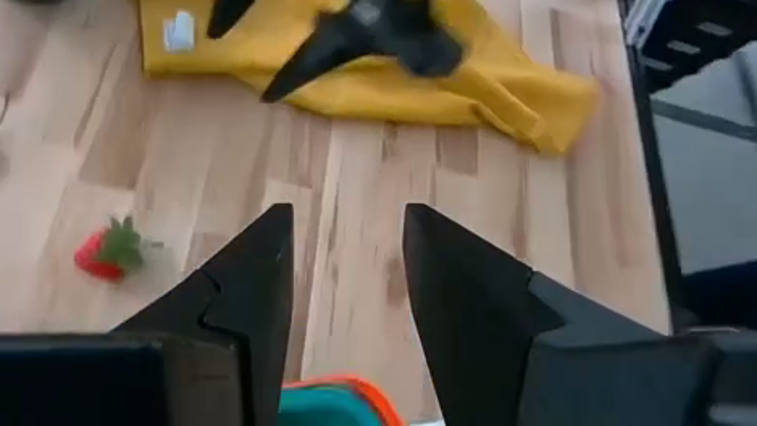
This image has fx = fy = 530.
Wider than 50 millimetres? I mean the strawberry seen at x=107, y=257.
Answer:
No.
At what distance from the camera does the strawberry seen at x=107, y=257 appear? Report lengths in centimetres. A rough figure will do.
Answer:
31 centimetres or so.
